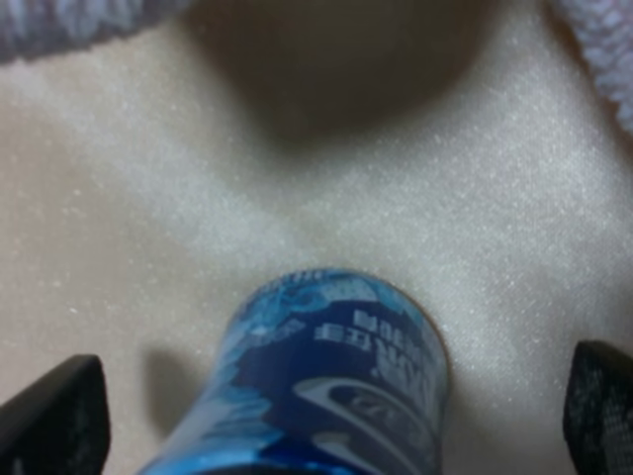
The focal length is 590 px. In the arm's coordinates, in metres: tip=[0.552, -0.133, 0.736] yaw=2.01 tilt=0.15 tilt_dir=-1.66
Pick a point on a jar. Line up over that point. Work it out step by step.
Jar: at (336, 397)
Where the gripper would land: (342, 364)
Gap right in the image ≈ 0.002 m
Gap up in the image ≈ 0.018 m, after correcting for the viewing angle (in raw pixels, the point is below the landing spot)
Image right, in the arm's axes = (cos(yaw), sin(yaw)) = (cos(2.01), sin(2.01)) = (-0.425, 0.905)
Image up, in the arm's axes = (-sin(yaw), cos(yaw)) = (-0.905, -0.425)
Move = gap right × image right + gap up × image up = 0.002 × (-0.425, 0.905) + 0.018 × (-0.905, -0.425) = (-0.017, -0.006) m
Goal = tip + move = (0.552, -0.133) + (-0.017, -0.006) = (0.535, -0.139) m
Distance to move = √((-0.017)² + (-0.006)²) = 0.018 m
Lined up already (within 0.02 m)? 0.018 < 0.02, so yes
